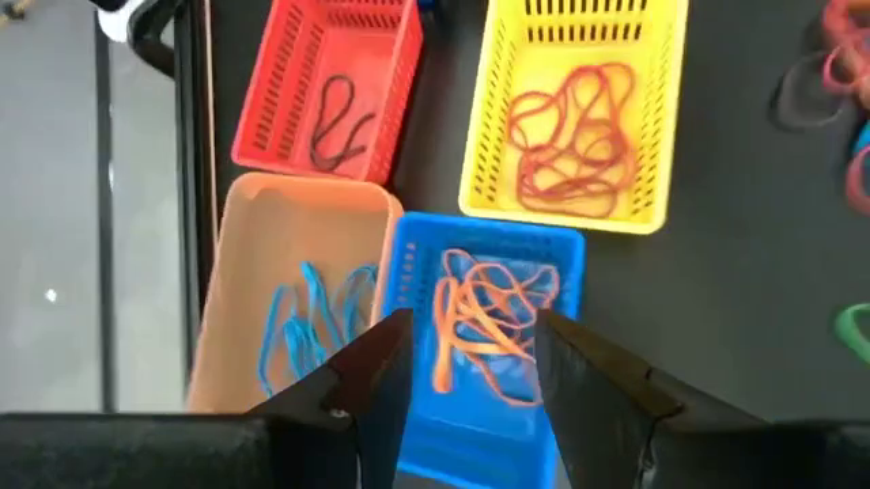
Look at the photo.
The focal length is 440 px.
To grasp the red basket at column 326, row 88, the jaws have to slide left.
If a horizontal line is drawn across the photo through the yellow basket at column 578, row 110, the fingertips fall below it.
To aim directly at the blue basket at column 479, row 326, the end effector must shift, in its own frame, down.
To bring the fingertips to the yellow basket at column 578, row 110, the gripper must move 3.4 in to the right, 1.6 in up and 8.8 in forward.
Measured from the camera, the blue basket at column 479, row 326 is 11.8 in away.
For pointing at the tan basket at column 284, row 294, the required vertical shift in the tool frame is down.
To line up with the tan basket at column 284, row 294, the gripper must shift left.
